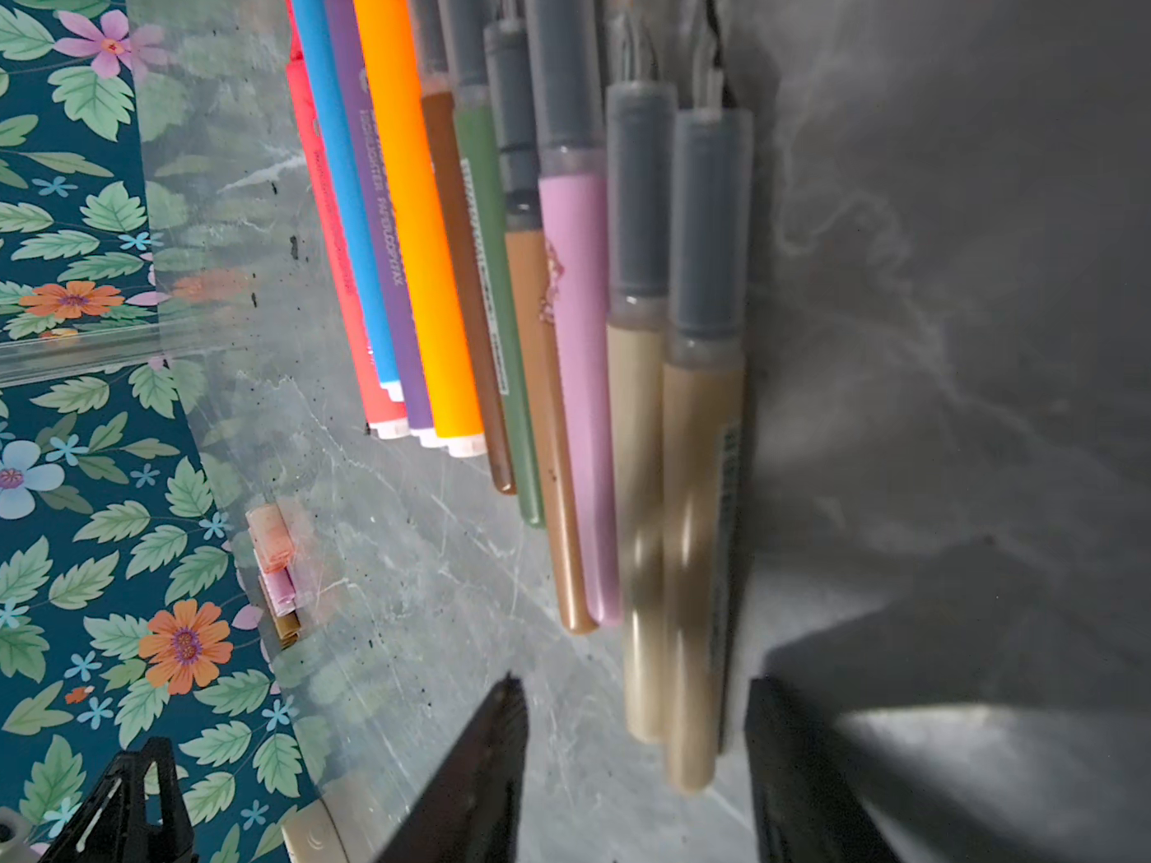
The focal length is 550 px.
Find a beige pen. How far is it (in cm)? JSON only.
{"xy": [709, 220], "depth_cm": 7.4}
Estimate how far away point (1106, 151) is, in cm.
5.0
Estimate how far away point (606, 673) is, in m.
0.131
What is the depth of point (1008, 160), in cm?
5.6
